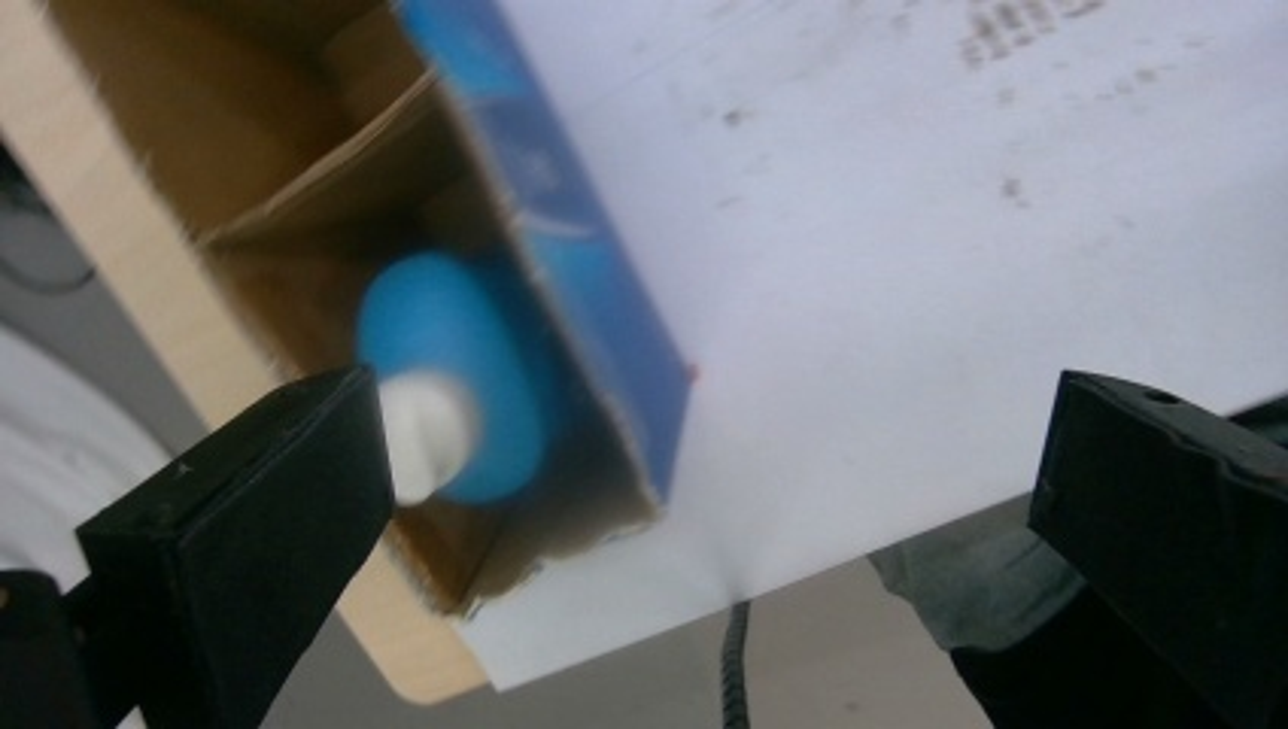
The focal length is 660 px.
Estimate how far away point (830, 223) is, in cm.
33.8
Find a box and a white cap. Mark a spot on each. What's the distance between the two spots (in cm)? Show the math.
Box: pixel (296, 183), depth ≈ 20.0 cm
White cap: pixel (426, 402), depth ≈ 18.1 cm
Offset in the image plane ≈ 8.0 cm
Depth offset = 20.0 - 18.1 = 1.9 cm
Distance = √(offset in the image plane² + depth offset²) = √(8.0² + 1.9²) = 8.2 cm
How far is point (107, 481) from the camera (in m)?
1.21
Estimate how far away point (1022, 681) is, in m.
0.49
